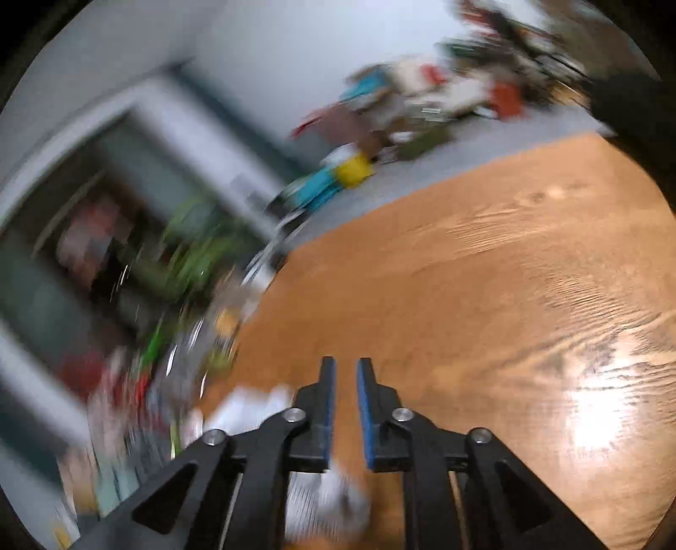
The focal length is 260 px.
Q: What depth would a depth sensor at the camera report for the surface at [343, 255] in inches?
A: 19.2in
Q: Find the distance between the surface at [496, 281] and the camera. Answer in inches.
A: 8.8in
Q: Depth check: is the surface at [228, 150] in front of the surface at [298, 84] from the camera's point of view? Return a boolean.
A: False
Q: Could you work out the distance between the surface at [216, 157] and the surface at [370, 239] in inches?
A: 94.7in
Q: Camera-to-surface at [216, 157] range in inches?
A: 82.3in
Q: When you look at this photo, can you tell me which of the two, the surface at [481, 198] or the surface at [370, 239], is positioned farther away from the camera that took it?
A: The surface at [370, 239]
